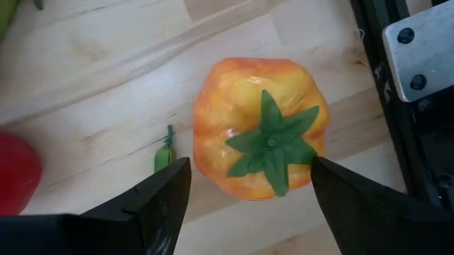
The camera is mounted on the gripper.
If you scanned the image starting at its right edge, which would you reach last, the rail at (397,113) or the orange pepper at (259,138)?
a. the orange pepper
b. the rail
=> a. the orange pepper
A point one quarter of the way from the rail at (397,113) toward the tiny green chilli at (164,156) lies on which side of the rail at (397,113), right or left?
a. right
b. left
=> b. left
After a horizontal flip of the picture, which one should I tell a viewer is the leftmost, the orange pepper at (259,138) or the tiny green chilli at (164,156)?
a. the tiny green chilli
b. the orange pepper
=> b. the orange pepper
